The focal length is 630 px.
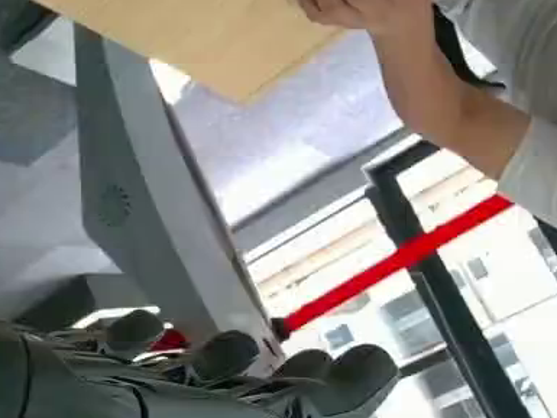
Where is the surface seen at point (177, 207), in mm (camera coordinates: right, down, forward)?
(-231, -3, 1406)

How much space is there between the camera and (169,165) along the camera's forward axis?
58.61 inches

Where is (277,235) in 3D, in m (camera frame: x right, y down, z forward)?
(-0.017, 0.152, 3.678)

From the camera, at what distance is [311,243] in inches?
159.67

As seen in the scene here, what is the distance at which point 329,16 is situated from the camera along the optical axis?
1.768 ft

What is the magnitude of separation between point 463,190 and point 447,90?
10.617 feet

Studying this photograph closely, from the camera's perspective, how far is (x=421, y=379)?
3.593 m

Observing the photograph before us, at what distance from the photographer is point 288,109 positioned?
2.629 meters

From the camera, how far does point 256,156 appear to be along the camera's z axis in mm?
2919

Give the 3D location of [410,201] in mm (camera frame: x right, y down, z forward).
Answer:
(753, -42, 3706)

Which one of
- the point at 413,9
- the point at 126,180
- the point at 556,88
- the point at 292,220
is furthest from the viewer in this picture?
the point at 292,220

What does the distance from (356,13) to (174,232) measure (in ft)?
2.882

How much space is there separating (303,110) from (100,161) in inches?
56.06

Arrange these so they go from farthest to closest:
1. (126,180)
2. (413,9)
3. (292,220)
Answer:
(292,220)
(126,180)
(413,9)

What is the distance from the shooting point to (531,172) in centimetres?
80.8

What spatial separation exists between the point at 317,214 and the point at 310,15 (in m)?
3.132

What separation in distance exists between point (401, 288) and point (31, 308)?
2099mm

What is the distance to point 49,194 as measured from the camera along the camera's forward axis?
7.485ft

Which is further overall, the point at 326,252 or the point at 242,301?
the point at 326,252

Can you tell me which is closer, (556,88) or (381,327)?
(556,88)

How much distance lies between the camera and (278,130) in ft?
9.143

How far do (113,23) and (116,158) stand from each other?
949 mm

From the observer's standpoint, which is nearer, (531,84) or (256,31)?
(256,31)
